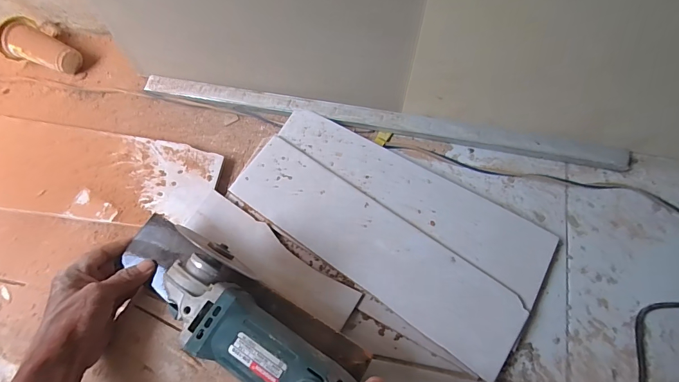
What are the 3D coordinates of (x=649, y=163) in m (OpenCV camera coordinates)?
(0.451, -0.040, 0.526)

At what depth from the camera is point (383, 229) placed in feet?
1.530

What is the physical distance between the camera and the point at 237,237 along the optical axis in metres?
0.475

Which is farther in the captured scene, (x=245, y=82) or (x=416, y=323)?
(x=245, y=82)

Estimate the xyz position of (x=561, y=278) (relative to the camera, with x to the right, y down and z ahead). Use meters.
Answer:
(0.293, 0.115, 0.478)

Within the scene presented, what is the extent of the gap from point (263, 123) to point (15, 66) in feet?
1.446

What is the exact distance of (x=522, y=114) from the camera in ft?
1.690

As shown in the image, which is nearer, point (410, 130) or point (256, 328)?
point (256, 328)

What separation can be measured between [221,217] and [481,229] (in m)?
0.345

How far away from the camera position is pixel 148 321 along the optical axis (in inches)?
15.64

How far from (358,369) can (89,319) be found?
26.4 centimetres

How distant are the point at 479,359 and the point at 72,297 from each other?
43.7 centimetres

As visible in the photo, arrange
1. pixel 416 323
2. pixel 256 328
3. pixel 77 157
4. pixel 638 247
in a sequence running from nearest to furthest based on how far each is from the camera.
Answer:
pixel 256 328 → pixel 416 323 → pixel 638 247 → pixel 77 157

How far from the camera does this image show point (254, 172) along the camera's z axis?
497mm

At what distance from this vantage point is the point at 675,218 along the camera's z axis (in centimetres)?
49.8

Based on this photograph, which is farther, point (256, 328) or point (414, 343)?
point (414, 343)

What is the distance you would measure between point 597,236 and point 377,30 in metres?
0.406

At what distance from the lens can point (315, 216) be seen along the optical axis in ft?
1.557

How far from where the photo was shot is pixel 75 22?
0.601 metres

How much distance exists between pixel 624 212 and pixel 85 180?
770 millimetres

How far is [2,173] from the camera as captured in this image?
0.541 metres

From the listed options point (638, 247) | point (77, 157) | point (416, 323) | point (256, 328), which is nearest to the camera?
point (256, 328)

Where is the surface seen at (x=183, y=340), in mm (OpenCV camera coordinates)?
(-137, 131, 317)
